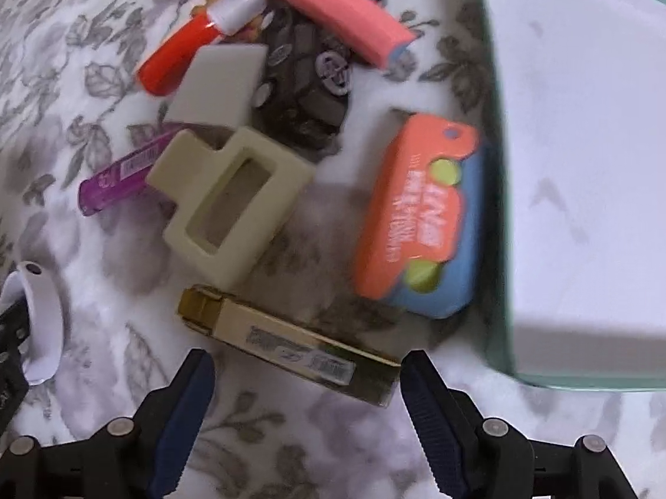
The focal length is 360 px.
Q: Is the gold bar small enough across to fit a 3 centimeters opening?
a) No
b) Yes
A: b
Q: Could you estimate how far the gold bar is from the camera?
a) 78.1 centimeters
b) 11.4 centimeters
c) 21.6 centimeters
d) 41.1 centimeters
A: b
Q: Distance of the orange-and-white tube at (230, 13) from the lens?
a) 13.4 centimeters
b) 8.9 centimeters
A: a
